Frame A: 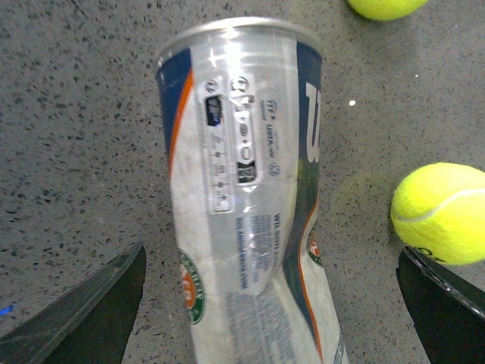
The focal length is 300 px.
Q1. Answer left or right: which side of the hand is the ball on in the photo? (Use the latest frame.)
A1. right

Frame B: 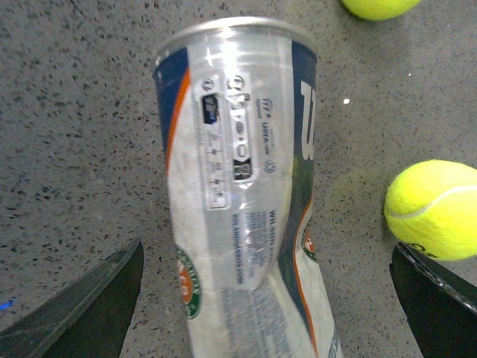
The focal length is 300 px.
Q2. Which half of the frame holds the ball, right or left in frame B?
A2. right

